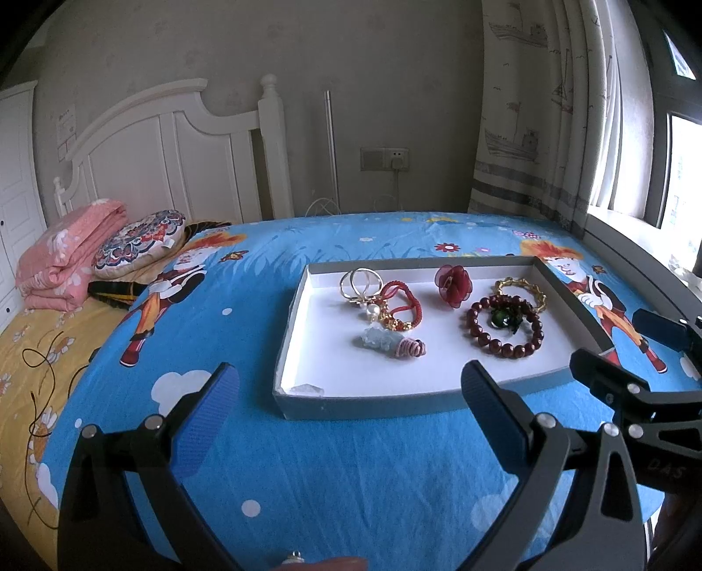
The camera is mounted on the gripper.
Give me the depth of the white headboard @ <176, 145>.
(A) 79 centimeters
(B) 48 centimeters
(C) 212 centimeters
(D) 129 centimeters
A

What's the length of the vector from the curtain @ <535, 132> to the pink coil @ <411, 348>?
(A) 72 centimeters
(B) 132 centimeters
A

In three-dimensional space, how far apart are point <287, 90> and the shallow grey tray @ <373, 402>?
(A) 62 centimeters
(B) 98 centimeters
B

